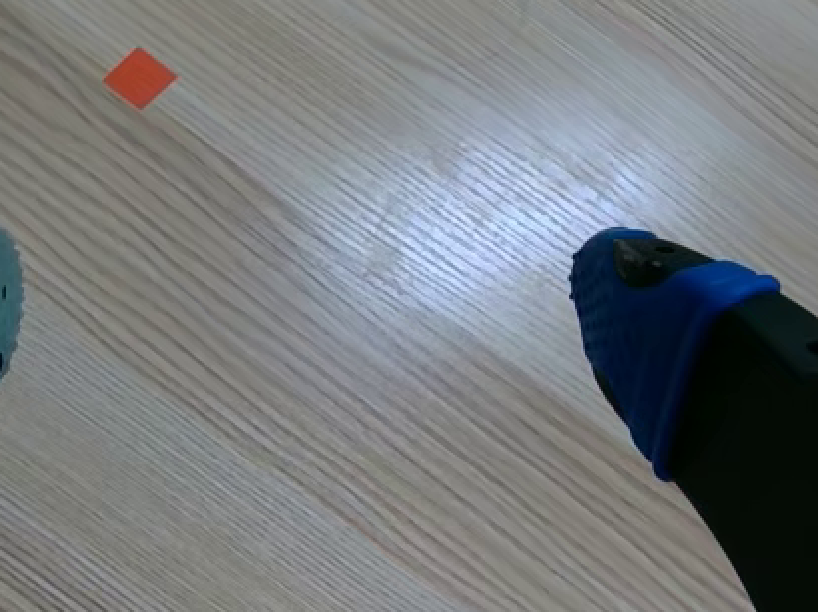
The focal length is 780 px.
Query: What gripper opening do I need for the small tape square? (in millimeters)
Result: Something like 20 mm.
